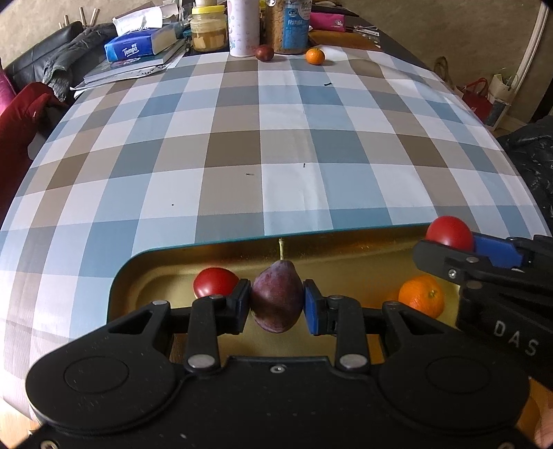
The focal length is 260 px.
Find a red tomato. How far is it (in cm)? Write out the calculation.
Pixel: (214, 282)
Edges: (192, 283), (239, 279)
Span in the image = √((239 - 192)² + (283 - 279)²) = 47 px
Physical span ≈ 3.5 cm
Depth = focal length · physical span / span in the image = 260 · 3.5 / 47 = 19.4 cm
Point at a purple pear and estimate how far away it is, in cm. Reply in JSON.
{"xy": [276, 300], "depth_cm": 13.4}
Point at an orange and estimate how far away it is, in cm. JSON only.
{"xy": [421, 298], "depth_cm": 17.2}
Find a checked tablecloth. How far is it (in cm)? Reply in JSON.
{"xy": [276, 145], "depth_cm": 29.9}
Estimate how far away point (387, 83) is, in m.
0.42
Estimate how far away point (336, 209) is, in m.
0.25
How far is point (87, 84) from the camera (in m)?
0.43
